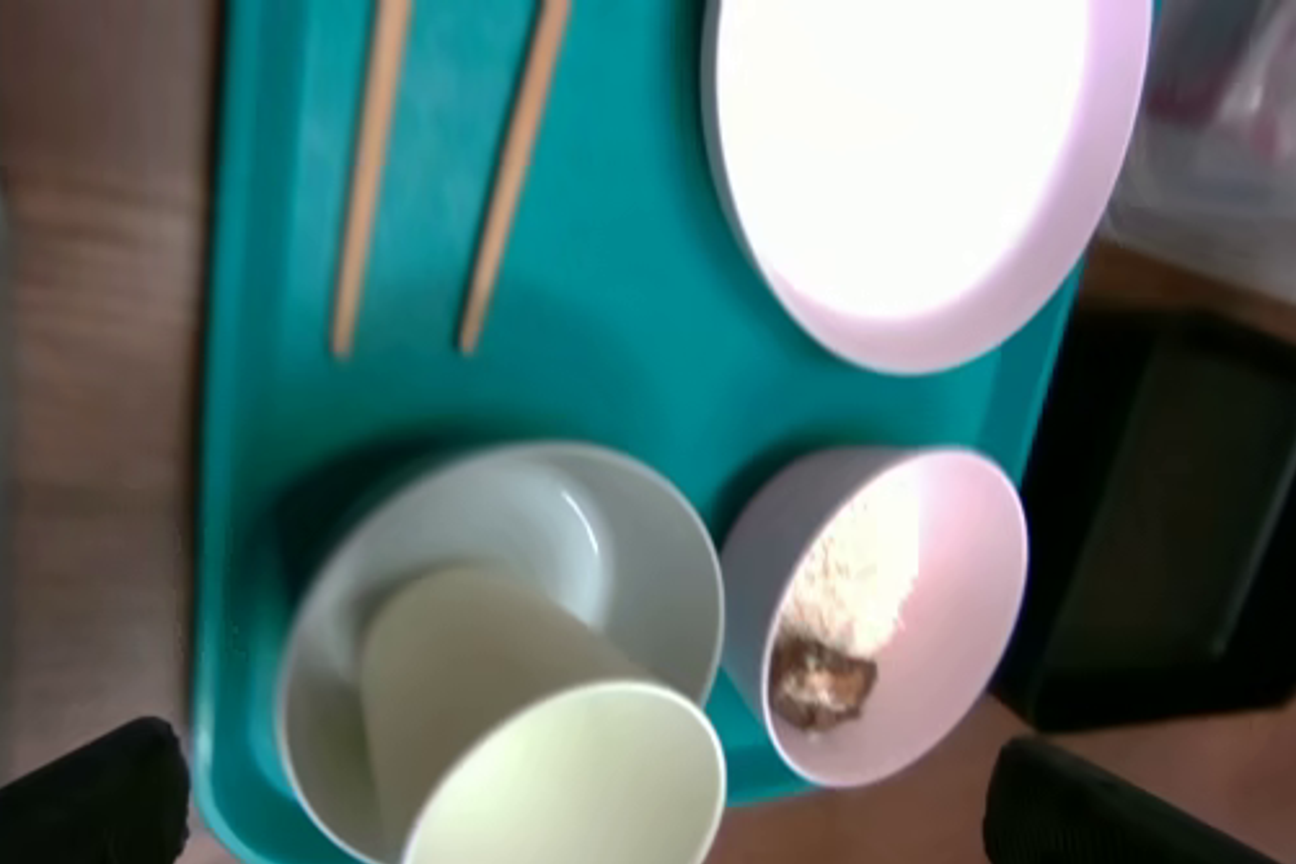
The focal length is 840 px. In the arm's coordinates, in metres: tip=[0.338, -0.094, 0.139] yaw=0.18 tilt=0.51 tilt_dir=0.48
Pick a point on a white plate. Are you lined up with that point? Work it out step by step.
White plate: pixel (924, 120)
Spot straight below the gripper: (320, 445)
Offset right in the picture: about 0.200 m
Offset up in the picture: about 0.088 m
Picture right, in the arm's axes = (cos(yaw), sin(yaw)) = (cos(0.18), sin(0.18)) = (0.984, 0.179)
Picture up, in the arm's axes = (-sin(yaw), cos(yaw)) = (-0.179, 0.984)
Move = offset right * picture right + offset up * picture up = 0.200 * (0.984, 0.179) + 0.088 * (-0.179, 0.984) = (0.181, 0.122) m
Goal = tip + move = (0.338, -0.094) + (0.181, 0.122) = (0.519, 0.028) m
Length of the move = sqrt(0.181^2 + 0.122^2) = 0.218 m
Lined up (within 0.02 m)? 0.218 >= 0.02, so no
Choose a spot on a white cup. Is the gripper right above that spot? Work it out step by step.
White cup: pixel (544, 754)
Spot straight below the gripper: (320, 445)
Offset right in the picture: about 0.022 m
Offset up in the picture: about -0.045 m
Picture right, in the arm's axes = (cos(yaw), sin(yaw)) = (cos(0.18), sin(0.18)) = (0.984, 0.179)
Picture up, in the arm's axes = (-sin(yaw), cos(yaw)) = (-0.179, 0.984)
Move = offset right * picture right + offset up * picture up = 0.022 * (0.984, 0.179) + (-0.045) * (-0.179, 0.984) = (0.030, -0.040) m
Goal = tip + move = (0.338, -0.094) + (0.030, -0.040) = (0.368, -0.134) m
Length of the move = sqrt(0.030^2 + (-0.040)^2) = 0.050 m
Lined up (within 0.02 m)? 0.050 >= 0.02, so no
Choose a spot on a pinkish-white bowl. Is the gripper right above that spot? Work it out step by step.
Pinkish-white bowl: pixel (958, 616)
Spot straight below the gripper: (320, 445)
Offset right in the picture: about 0.225 m
Offset up in the picture: about -0.090 m
Picture right, in the arm's axes = (cos(yaw), sin(yaw)) = (cos(0.18), sin(0.18)) = (0.984, 0.179)
Picture up, in the arm's axes = (-sin(yaw), cos(yaw)) = (-0.179, 0.984)
Move = offset right * picture right + offset up * picture up = 0.225 * (0.984, 0.179) + (-0.090) * (-0.179, 0.984) = (0.238, -0.048) m
Goal = tip + move = (0.338, -0.094) + (0.238, -0.048) = (0.576, -0.142) m
Length of the move = sqrt(0.238^2 + (-0.048)^2) = 0.243 m
Lined up (within 0.02 m)? 0.243 >= 0.02, so no
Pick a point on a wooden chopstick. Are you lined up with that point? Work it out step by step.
Wooden chopstick: pixel (497, 221)
Spot straight below the gripper: (320, 445)
Offset right in the picture: about 0.049 m
Offset up in the picture: about 0.056 m
Picture right, in the arm's axes = (cos(yaw), sin(yaw)) = (cos(0.18), sin(0.18)) = (0.984, 0.179)
Picture up, in the arm's axes = (-sin(yaw), cos(yaw)) = (-0.179, 0.984)
Move = offset right * picture right + offset up * picture up = 0.049 * (0.984, 0.179) + 0.056 * (-0.179, 0.984) = (0.038, 0.064) m
Goal = tip + move = (0.338, -0.094) + (0.038, 0.064) = (0.376, -0.030) m
Length of the move = sqrt(0.038^2 + 0.064^2) = 0.074 m
Lined up (within 0.02 m)? 0.074 >= 0.02, so no
